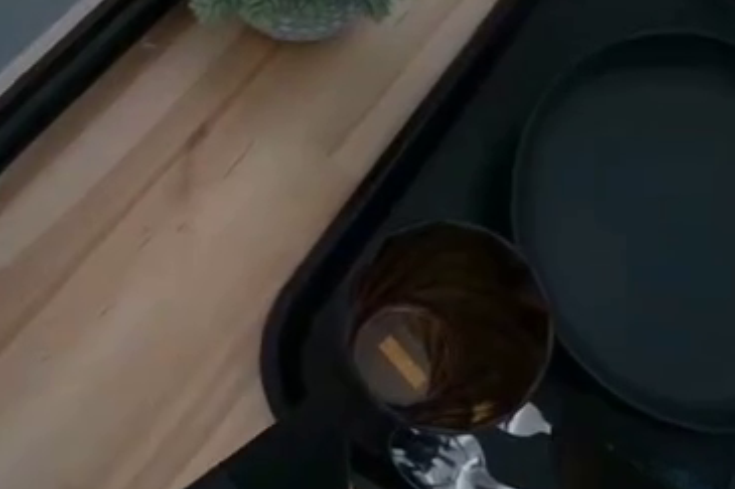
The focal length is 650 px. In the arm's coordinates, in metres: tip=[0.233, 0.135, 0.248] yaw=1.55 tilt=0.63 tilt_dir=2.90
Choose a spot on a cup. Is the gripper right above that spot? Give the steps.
Cup: at (448, 327)
Going straight down, the gripper lands at: (354, 468)
Gap right in the picture ≈ 0.050 m
Gap up in the picture ≈ 0.076 m
Picture right, in the arm's axes = (cos(yaw), sin(yaw)) = (cos(1.55), sin(1.55)) = (0.021, 1.000)
Picture up, in the arm's axes = (-sin(yaw), cos(yaw)) = (-1.000, 0.021)
Move = gap right × picture right + gap up × picture up = 0.050 × (0.021, 1.000) + 0.076 × (-1.000, 0.021) = (-0.075, 0.052) m
New position = tip + move = (0.233, 0.135) + (-0.075, 0.052) = (0.158, 0.187) m
Distance to move = √((-0.075)² + 0.052²) = 0.091 m
Lined up (within 0.02 m)? 0.091 ≥ 0.02, so no
